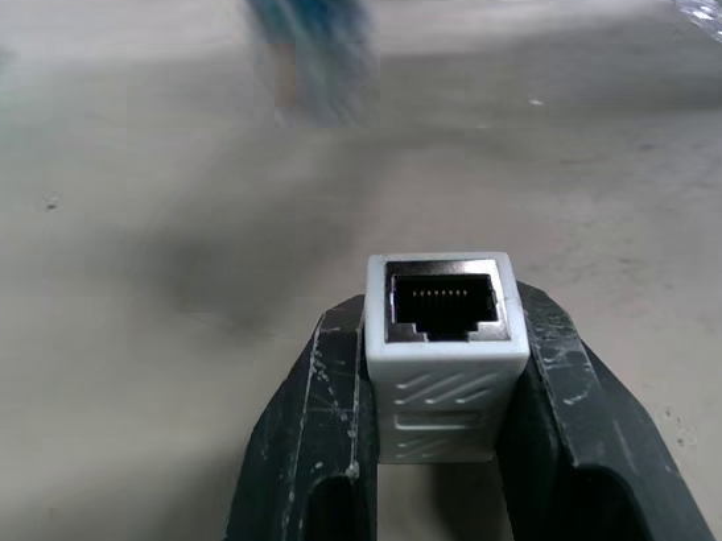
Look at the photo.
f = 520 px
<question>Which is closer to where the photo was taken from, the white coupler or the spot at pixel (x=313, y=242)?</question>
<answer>Of the white coupler and the spot at pixel (x=313, y=242), the one in front from the camera's view is the white coupler.</answer>
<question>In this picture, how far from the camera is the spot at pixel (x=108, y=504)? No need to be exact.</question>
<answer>The spot at pixel (x=108, y=504) has a depth from the camera of 0.09 metres.</answer>
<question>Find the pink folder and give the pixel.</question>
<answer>I can't tell, because I don't see any pink folder.</answer>
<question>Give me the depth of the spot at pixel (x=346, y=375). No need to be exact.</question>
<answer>The spot at pixel (x=346, y=375) appears at a camera distance of 0.07 metres.</answer>
